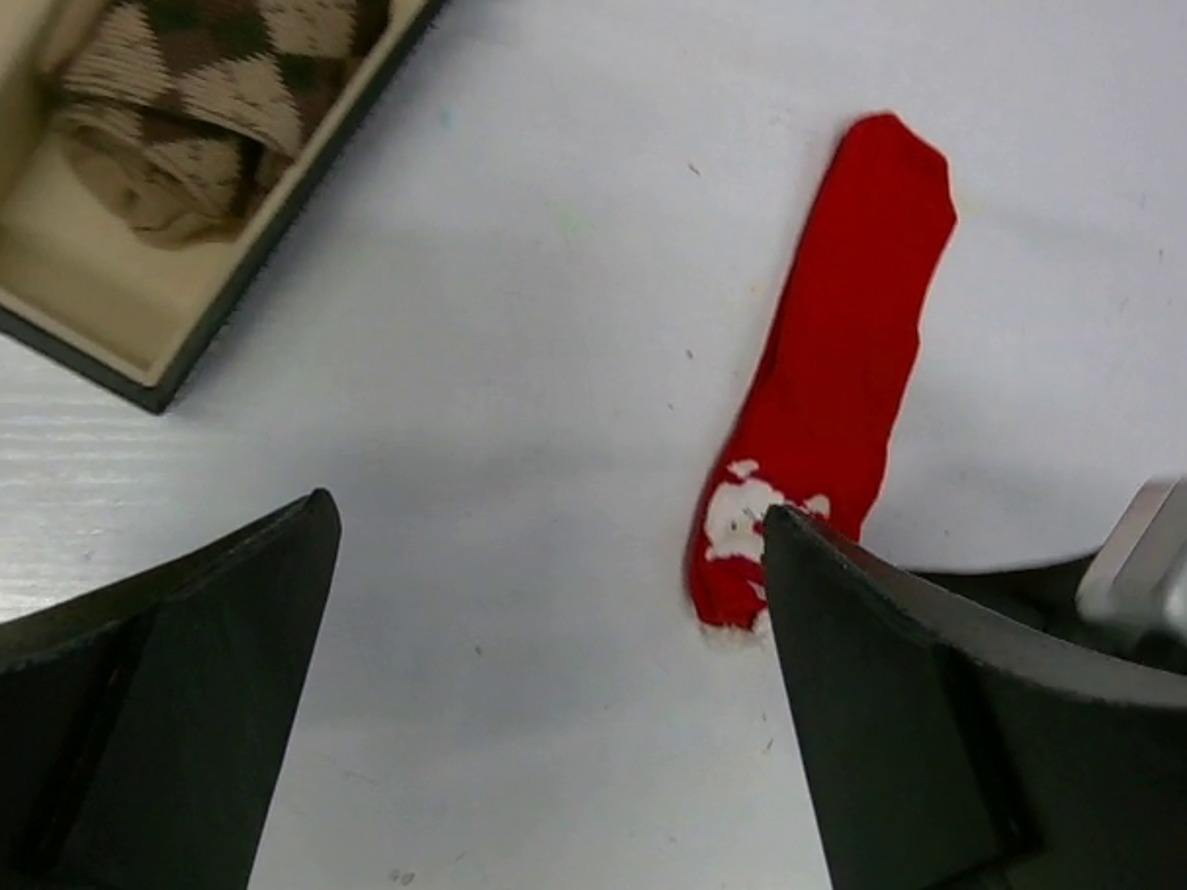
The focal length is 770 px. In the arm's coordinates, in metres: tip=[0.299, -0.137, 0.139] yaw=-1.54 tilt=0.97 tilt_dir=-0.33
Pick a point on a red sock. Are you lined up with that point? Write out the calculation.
Red sock: at (839, 372)
Spot straight below the gripper: (391, 474)
Error right in the picture ≈ 0.196 m
Error up in the picture ≈ 0.043 m
Picture right, in the arm's axes = (cos(yaw), sin(yaw)) = (cos(-1.54), sin(-1.54)) = (0.031, -1.000)
Picture up, in the arm's axes = (-sin(yaw), cos(yaw)) = (1.000, 0.031)
Move = error right × picture right + error up × picture up = 0.196 × (0.031, -1.000) + 0.043 × (1.000, 0.031) = (0.049, -0.195) m
Goal = tip + move = (0.299, -0.137) + (0.049, -0.195) = (0.348, -0.332) m
Length of the move = √(0.049² + (-0.195)²) = 0.201 m
Lined up (within 0.02 m)? 0.201 ≥ 0.02, so no
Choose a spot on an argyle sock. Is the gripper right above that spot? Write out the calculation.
Argyle sock: at (219, 49)
Spot straight below the gripper: (391, 474)
Error right in the picture ≈ -0.058 m
Error up in the picture ≈ 0.109 m
Picture right, in the arm's axes = (cos(yaw), sin(yaw)) = (cos(-1.54), sin(-1.54)) = (0.031, -1.000)
Picture up, in the arm's axes = (-sin(yaw), cos(yaw)) = (1.000, 0.031)
Move = error right × picture right + error up × picture up = -0.058 × (0.031, -1.000) + 0.109 × (1.000, 0.031) = (0.107, 0.061) m
Goal = tip + move = (0.299, -0.137) + (0.107, 0.061) = (0.406, -0.076) m
Length of the move = √(0.107² + 0.061²) = 0.123 m
Lined up (within 0.02 m)? 0.123 ≥ 0.02, so no
